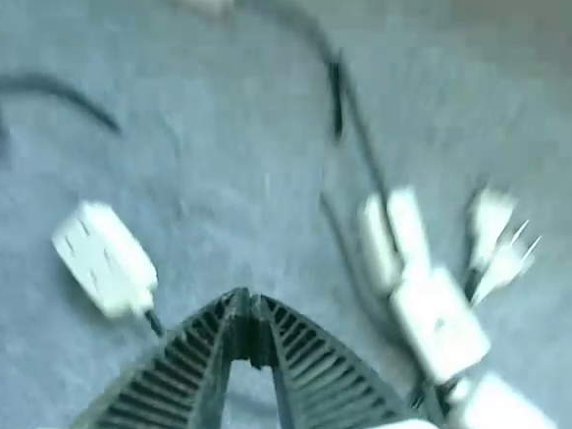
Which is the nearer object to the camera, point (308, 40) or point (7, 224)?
point (7, 224)

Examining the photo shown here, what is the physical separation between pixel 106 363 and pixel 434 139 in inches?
9.53

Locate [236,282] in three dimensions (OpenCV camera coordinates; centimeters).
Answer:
(-2.8, 3.9, 25.5)

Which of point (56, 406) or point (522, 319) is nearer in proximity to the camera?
point (56, 406)

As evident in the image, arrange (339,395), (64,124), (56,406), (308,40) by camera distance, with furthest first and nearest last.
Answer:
(308,40) > (64,124) > (56,406) > (339,395)

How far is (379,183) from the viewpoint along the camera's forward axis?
11.22 inches

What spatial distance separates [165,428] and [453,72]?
308mm

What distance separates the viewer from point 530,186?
30.0 centimetres

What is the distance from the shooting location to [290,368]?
0.307 feet

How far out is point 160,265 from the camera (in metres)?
0.25

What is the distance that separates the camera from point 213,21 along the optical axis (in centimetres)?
29.7

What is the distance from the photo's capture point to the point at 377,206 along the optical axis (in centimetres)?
27.0

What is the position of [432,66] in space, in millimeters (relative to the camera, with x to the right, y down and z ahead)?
(103, -104, 314)

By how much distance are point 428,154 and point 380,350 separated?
13.2cm

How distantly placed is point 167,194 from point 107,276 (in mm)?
61

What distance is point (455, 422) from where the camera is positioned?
0.25m

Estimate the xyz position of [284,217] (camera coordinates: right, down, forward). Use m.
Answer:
(-0.001, 0.002, 0.269)

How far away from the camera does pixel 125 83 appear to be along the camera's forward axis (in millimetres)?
276

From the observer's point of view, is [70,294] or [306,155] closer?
[70,294]

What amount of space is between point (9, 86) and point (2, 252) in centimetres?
10.0

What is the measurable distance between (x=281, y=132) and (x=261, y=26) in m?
0.08

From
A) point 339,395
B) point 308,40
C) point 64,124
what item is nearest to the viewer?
point 339,395

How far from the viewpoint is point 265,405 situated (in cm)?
24.3
